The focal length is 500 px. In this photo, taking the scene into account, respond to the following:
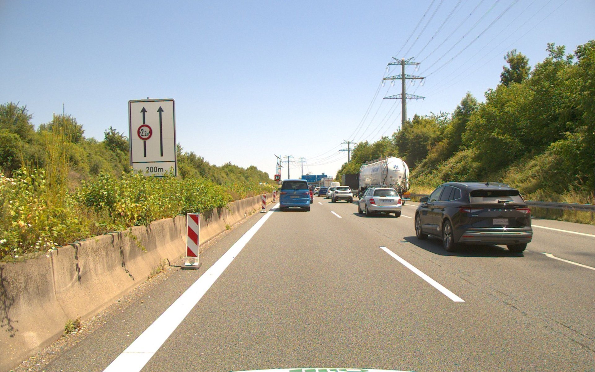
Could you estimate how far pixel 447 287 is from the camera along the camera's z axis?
7.58 metres

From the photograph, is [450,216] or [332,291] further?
[450,216]

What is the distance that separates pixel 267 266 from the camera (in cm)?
951

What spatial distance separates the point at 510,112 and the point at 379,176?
1221cm

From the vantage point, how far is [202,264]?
31.1 ft

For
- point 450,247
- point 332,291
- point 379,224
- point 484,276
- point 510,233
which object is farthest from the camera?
point 379,224

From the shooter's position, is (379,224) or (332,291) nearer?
(332,291)

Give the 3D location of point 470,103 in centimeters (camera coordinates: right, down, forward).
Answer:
(2258, -1016, 6731)

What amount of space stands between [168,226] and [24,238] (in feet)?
15.9

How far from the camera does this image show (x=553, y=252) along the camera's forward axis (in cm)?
1160

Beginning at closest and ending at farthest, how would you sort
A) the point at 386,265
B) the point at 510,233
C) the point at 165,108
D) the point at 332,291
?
the point at 332,291 → the point at 386,265 → the point at 510,233 → the point at 165,108

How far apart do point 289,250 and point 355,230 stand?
5782mm

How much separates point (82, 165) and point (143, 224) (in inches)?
2302

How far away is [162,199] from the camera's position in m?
10.1

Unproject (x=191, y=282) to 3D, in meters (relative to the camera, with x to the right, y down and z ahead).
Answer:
(-1.76, 1.50, 7.91)

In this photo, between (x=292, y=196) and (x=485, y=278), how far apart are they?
21813 mm

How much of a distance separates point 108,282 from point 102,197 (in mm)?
2181

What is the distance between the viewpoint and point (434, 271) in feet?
29.7

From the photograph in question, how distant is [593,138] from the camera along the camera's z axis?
82.8 feet

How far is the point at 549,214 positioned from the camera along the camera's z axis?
25274 millimetres

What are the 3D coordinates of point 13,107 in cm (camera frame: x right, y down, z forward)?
(-3159, -790, 5477)

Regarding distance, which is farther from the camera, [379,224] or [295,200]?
[295,200]

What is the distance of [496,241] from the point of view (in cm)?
1070
